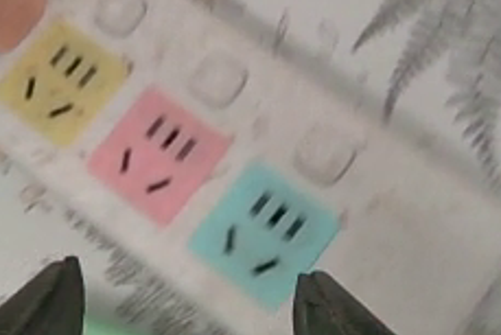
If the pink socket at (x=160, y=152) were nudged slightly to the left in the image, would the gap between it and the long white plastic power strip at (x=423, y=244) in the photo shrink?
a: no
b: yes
a
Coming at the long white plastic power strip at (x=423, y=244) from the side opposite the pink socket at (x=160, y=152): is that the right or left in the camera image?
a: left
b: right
b
